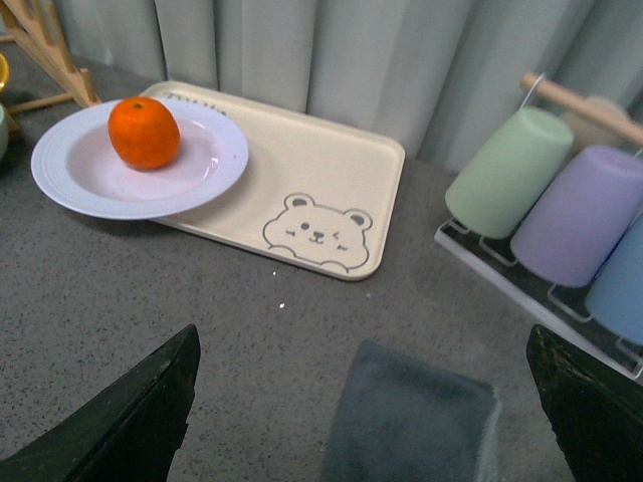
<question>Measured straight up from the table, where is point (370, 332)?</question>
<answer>0 mm.</answer>
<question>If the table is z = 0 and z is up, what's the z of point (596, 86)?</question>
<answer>139 mm.</answer>
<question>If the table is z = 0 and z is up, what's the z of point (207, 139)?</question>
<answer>18 mm.</answer>
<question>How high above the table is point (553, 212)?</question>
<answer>111 mm.</answer>
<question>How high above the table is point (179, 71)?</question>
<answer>23 mm.</answer>
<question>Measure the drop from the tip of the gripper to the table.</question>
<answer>224 mm.</answer>
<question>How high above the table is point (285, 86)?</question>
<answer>44 mm.</answer>
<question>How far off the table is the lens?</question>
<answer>311 mm.</answer>
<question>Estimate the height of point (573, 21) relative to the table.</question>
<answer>196 mm.</answer>
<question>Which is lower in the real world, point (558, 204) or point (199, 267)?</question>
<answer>Point (199, 267).</answer>
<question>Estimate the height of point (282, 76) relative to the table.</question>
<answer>58 mm.</answer>
